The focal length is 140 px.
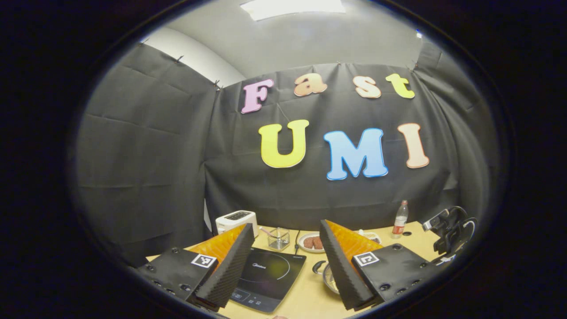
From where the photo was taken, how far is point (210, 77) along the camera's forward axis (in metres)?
1.52

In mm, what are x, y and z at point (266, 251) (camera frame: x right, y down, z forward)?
(-70, 431, 484)

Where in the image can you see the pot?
[328,278]

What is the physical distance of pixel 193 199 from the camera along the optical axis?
0.90 meters

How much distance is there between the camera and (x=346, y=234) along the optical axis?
0.11m

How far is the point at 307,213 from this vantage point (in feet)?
2.69

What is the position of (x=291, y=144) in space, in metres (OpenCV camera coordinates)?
(0.053, -0.125, 0.916)

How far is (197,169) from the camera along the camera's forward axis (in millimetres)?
995

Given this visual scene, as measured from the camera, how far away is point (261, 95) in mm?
1065

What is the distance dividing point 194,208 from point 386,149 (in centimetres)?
141.9

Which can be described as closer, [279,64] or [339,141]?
[339,141]

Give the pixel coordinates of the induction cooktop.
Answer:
[268, 277]

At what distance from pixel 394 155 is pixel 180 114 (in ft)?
5.15

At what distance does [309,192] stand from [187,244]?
1016 millimetres

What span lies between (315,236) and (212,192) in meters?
0.86

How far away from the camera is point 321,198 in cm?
80.3

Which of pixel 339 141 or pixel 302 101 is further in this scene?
pixel 302 101

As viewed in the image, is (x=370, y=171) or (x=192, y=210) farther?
(x=192, y=210)

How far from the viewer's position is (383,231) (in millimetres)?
574
